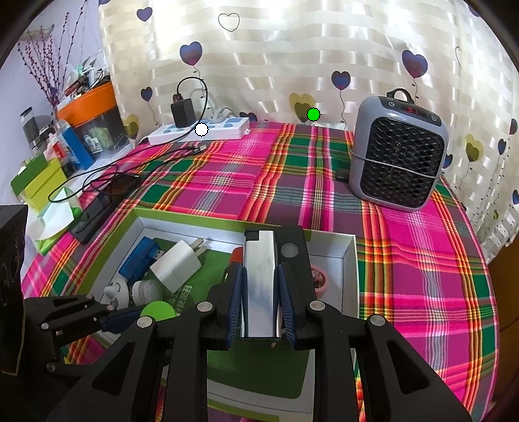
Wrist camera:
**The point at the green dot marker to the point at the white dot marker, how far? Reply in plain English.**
It's about 25.2 cm.

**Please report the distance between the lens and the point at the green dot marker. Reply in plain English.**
Its depth is about 40.2 cm.

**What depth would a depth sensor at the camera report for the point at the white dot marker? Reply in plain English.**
Maybe 38.9 cm.

